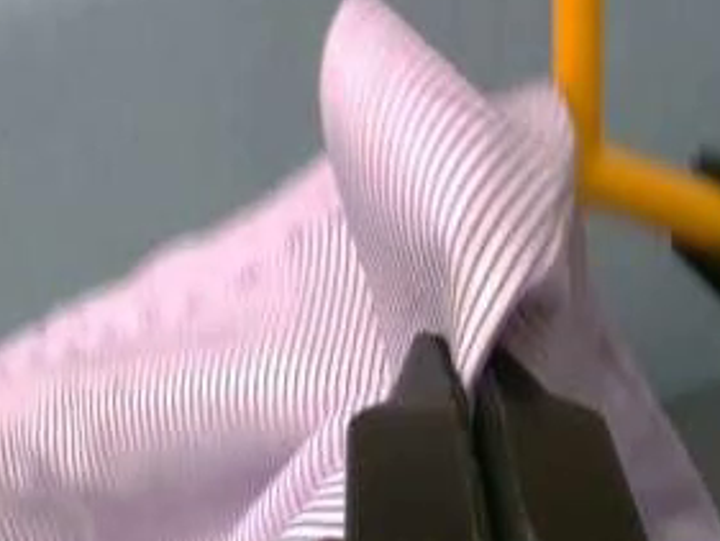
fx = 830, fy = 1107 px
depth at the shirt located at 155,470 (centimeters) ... 18
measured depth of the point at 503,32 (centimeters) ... 54
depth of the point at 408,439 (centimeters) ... 12
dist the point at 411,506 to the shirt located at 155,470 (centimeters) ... 9
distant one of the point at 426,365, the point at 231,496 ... point at 231,496
